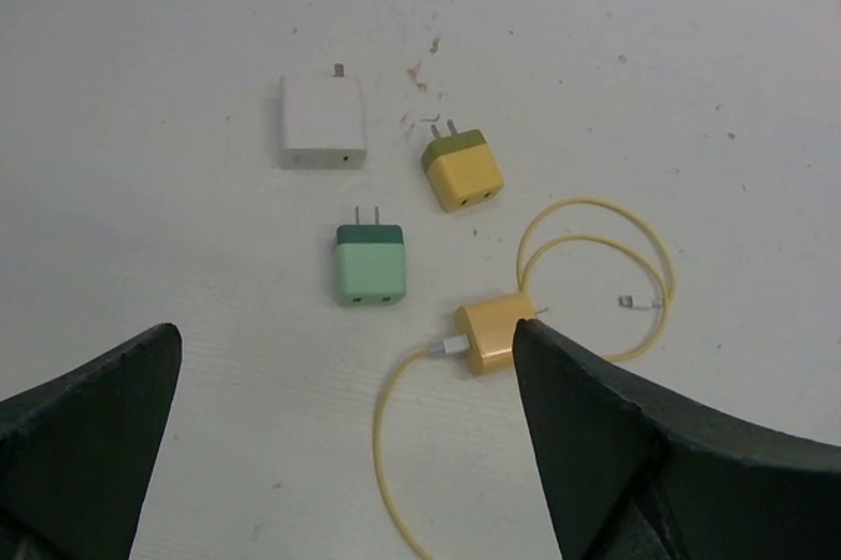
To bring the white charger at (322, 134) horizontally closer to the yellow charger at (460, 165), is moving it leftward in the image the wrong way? yes
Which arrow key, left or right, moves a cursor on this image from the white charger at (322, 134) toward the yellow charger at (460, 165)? right
